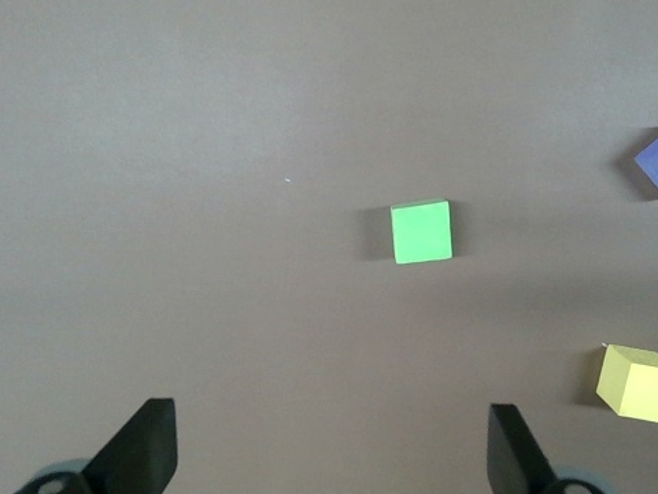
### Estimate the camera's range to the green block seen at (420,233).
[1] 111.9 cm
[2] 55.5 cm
2

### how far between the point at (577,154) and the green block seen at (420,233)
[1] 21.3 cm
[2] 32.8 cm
1

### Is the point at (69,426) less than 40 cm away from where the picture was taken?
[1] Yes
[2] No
2

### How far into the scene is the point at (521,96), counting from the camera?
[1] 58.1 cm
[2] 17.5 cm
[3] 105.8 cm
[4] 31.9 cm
1

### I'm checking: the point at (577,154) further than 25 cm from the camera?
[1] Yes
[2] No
1

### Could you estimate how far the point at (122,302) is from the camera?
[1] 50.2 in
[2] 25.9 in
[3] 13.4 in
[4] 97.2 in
2

